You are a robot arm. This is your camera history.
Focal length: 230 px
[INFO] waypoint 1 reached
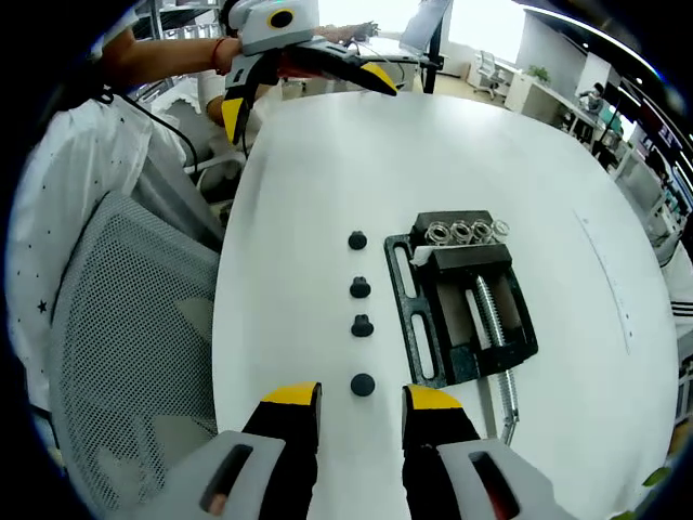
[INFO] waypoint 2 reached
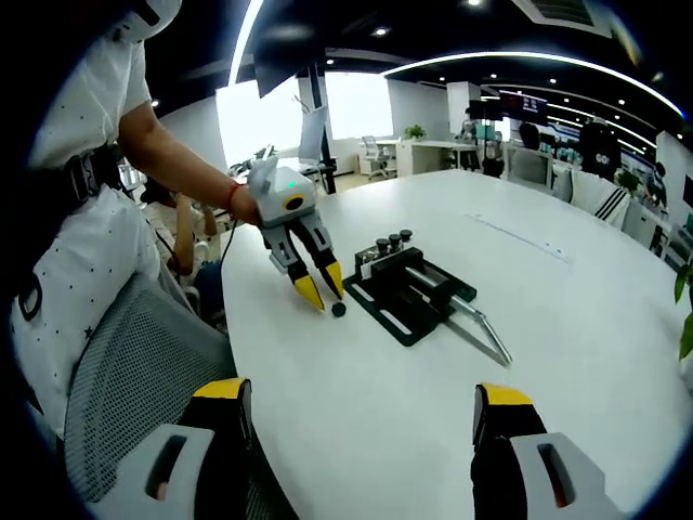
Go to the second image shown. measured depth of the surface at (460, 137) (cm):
342
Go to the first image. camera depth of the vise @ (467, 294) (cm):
18
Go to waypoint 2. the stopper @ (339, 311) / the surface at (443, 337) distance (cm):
13
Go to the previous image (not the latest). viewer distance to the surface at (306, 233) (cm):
24
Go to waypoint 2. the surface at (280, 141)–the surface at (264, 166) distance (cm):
442
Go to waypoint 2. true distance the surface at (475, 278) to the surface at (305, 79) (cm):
501
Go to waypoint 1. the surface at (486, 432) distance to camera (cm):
14
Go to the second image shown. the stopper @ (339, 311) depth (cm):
29
